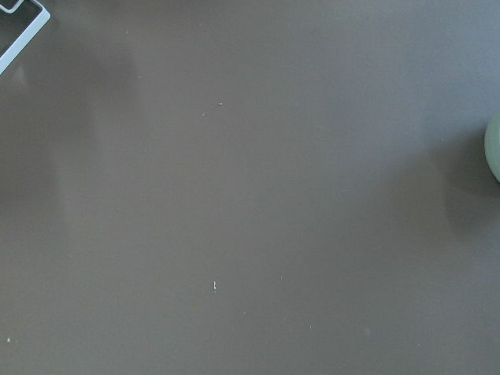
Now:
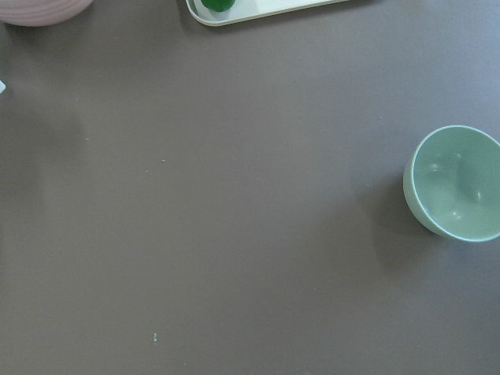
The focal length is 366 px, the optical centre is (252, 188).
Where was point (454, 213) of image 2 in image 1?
out of view
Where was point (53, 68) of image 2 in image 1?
out of view
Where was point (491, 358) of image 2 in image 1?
out of view
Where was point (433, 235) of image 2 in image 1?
out of view
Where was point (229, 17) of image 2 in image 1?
out of view
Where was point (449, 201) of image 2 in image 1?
out of view
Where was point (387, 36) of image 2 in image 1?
out of view
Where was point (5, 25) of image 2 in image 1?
out of view
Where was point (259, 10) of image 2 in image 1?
out of view
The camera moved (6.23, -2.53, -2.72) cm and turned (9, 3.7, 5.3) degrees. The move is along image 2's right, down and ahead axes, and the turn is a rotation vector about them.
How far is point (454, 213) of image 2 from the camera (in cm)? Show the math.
In image 1: out of view, so can't triangulate
Depth ≈ 45.2 cm
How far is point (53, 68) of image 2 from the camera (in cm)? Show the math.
In image 1: out of view, so can't triangulate
Depth ≈ 42.9 cm
